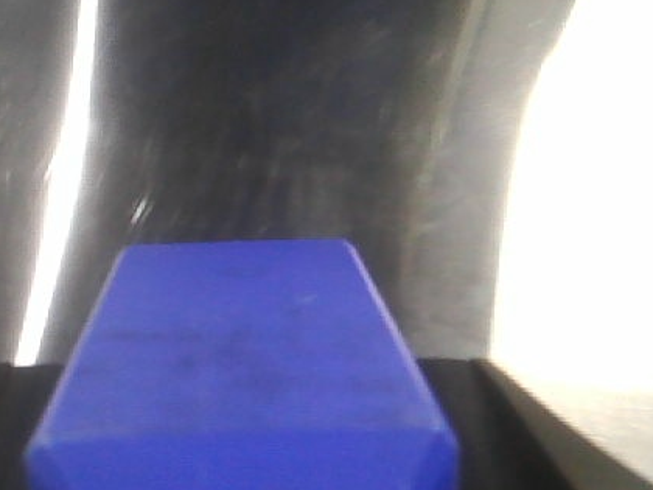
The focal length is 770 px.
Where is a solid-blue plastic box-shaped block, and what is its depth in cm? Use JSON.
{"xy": [244, 444], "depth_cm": 7.0}
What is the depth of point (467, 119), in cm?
27.3
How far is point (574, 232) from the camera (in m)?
0.26
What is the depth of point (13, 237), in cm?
26.0
